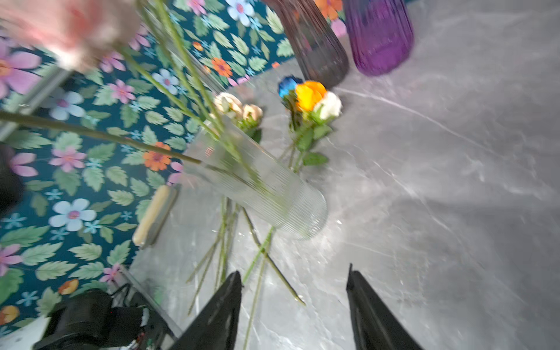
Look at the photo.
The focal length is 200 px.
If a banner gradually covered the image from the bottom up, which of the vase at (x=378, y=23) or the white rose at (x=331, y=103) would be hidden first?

the white rose

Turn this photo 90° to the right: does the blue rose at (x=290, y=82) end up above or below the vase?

above

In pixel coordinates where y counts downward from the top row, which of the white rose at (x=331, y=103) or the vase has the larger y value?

the white rose

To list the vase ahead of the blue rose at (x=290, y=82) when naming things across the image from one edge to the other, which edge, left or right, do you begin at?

right

